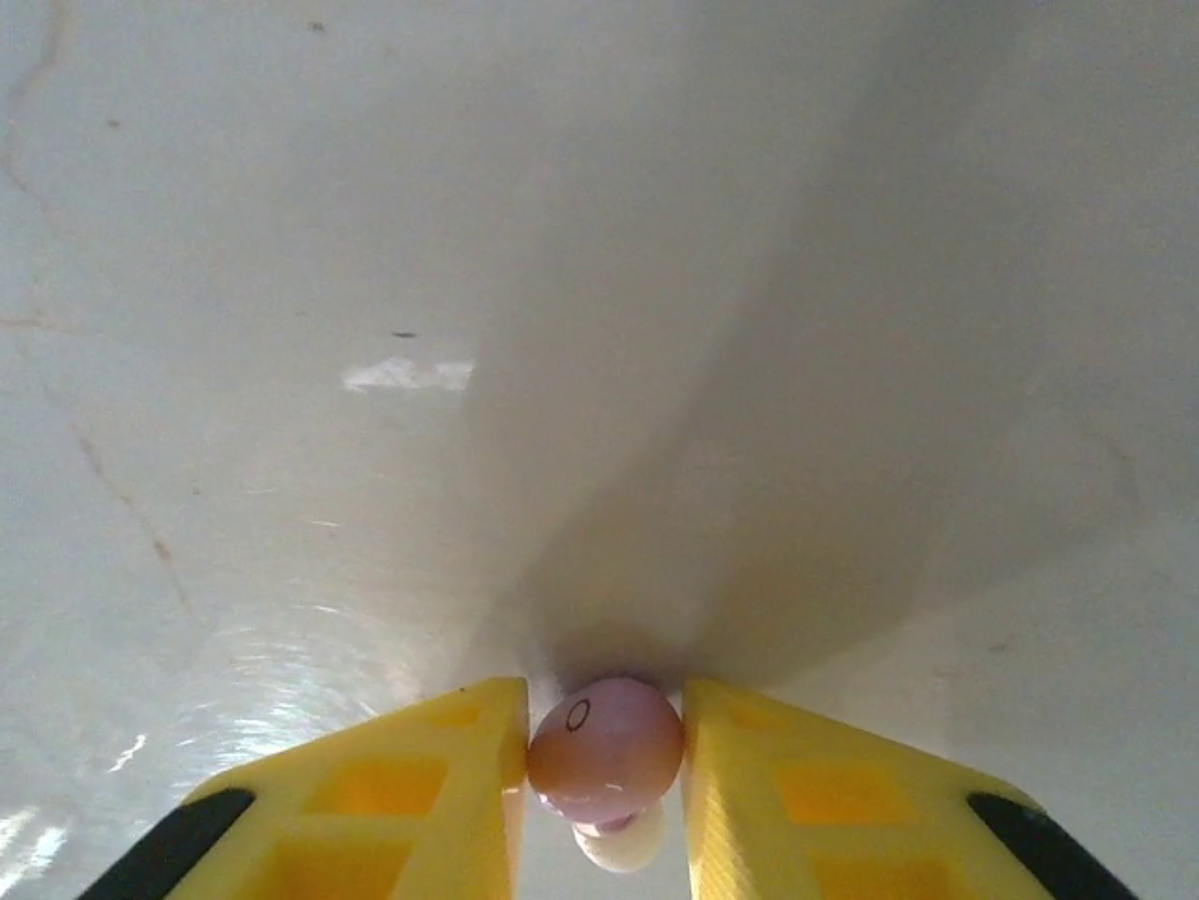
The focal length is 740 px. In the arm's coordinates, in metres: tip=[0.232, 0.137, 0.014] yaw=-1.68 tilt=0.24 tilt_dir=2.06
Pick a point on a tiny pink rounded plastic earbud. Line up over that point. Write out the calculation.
Tiny pink rounded plastic earbud: pixel (604, 747)
Where the gripper would land: (606, 713)
Error right in the picture ≈ 0.001 m
Error up in the picture ≈ 0.004 m
Picture right, in the arm's axes = (cos(yaw), sin(yaw)) = (cos(-1.68), sin(-1.68)) = (-0.109, -0.994)
Picture up, in the arm's axes = (-sin(yaw), cos(yaw)) = (0.994, -0.109)
Move = error right × picture right + error up × picture up = 0.001 × (-0.109, -0.994) + 0.004 × (0.994, -0.109) = (0.004, -0.001) m
New position = tip + move = (0.232, 0.137) + (0.004, -0.001) = (0.236, 0.136) m
Length of the move = √(0.004² + (-0.001)²) = 0.004 m
Already lined up (within 0.02 m)? 0.004 < 0.02, so yes
